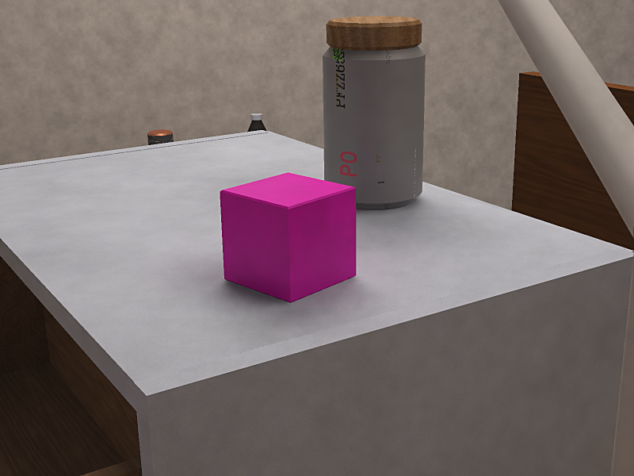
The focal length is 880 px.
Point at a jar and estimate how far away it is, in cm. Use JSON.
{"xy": [375, 109], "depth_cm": 50.1}
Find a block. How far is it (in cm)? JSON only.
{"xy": [288, 235], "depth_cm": 38.0}
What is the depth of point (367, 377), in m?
0.365
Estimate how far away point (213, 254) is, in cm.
45.6
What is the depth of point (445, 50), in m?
3.153
